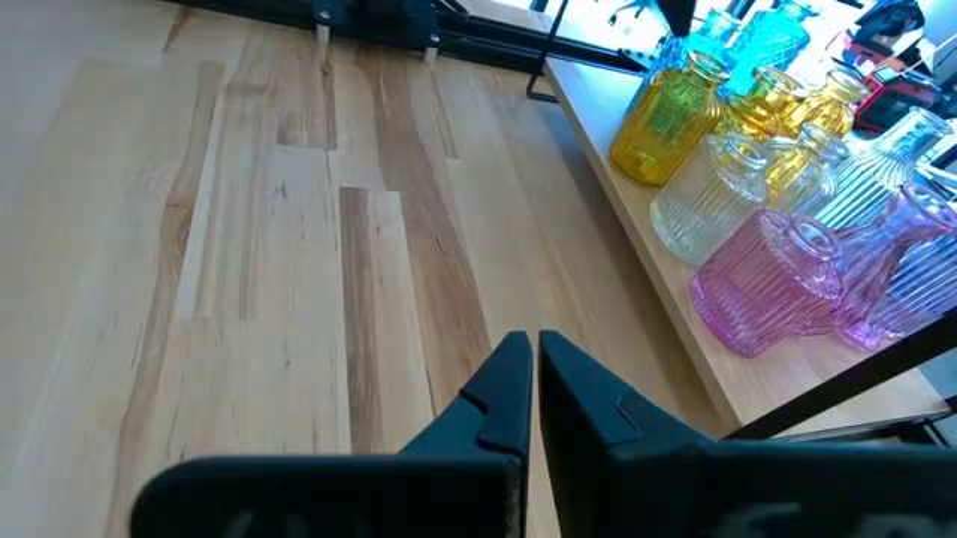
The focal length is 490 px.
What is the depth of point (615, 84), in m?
0.512
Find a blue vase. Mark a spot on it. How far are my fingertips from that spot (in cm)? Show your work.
Where the fingertips would meet: at (534, 351), depth: about 10.9 cm
Blue vase: at (772, 42), depth: about 43.4 cm
Ahead = object depth - fingertip depth = 43.4 - 10.9 = 32.5 cm
Right of the fingertips: about 24.8 cm
Down from the fingertips: about -22.4 cm
Total distance = sqrt(ahead^2 + right^2 + down^2) = sqrt(32.5^2 + 24.8^2 + (-22.4)^2) = 46.6 cm
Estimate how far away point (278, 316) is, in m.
0.272
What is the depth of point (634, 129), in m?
0.382
